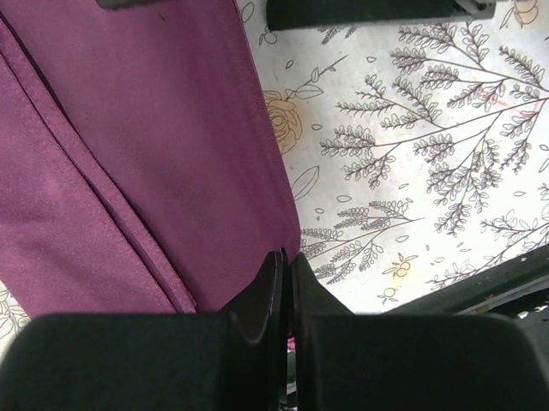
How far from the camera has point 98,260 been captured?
185mm

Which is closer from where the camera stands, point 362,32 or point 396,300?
point 362,32

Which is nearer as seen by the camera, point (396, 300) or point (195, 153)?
point (195, 153)

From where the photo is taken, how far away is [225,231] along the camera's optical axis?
18.1 centimetres

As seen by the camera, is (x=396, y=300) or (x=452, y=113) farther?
(x=396, y=300)

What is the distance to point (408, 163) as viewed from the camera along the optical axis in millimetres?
172

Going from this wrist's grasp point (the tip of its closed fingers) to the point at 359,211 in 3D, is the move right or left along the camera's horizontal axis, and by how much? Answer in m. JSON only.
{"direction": "right", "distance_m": 0.036}

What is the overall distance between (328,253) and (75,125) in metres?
0.133

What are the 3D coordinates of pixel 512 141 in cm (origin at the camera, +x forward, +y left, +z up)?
(16.7, -11.2, 3.0)

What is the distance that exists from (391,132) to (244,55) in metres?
0.074

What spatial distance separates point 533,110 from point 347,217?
99 mm

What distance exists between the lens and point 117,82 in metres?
0.164

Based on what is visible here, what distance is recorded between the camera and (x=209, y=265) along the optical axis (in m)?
0.187

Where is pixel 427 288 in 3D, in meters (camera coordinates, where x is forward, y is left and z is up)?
(0.190, -0.081, -0.044)

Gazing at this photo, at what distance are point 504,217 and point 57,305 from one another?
0.755ft

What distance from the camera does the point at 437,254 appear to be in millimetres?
184

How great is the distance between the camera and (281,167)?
0.167 m

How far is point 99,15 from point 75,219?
9.1cm

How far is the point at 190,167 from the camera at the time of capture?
0.567ft

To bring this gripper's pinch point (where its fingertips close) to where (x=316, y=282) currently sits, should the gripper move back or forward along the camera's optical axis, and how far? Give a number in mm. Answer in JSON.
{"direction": "back", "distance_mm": 44}

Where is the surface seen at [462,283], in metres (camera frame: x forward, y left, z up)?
(0.191, -0.101, -0.042)

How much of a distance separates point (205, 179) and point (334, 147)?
0.062 m

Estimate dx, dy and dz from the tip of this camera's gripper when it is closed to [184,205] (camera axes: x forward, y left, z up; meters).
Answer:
(0.029, 0.048, 0.021)

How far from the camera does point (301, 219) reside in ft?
0.597

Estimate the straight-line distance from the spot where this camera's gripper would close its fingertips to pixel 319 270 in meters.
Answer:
0.046
